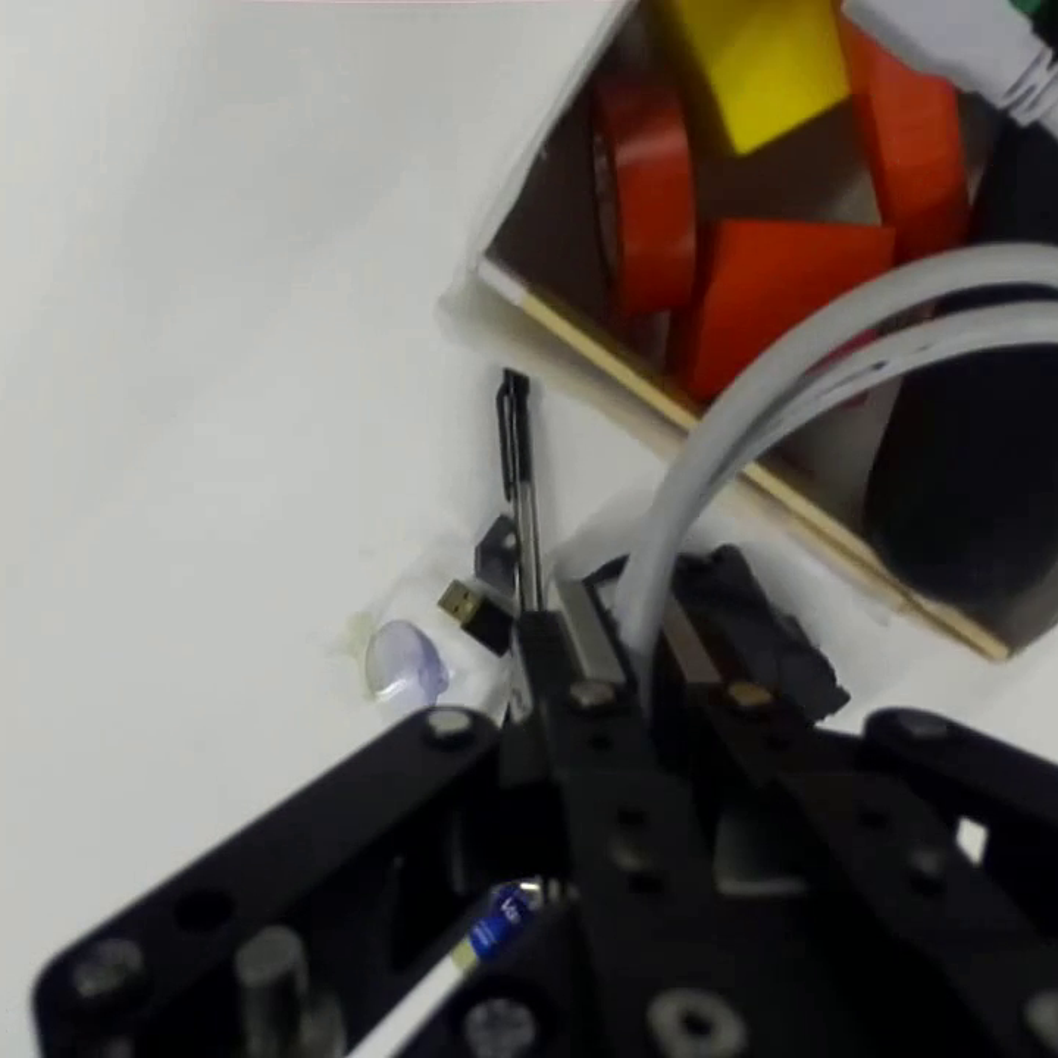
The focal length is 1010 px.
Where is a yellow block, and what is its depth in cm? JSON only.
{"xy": [758, 46], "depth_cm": 25.9}
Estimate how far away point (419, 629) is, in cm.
38.0
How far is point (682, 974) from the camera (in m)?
0.075
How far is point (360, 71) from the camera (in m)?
0.315
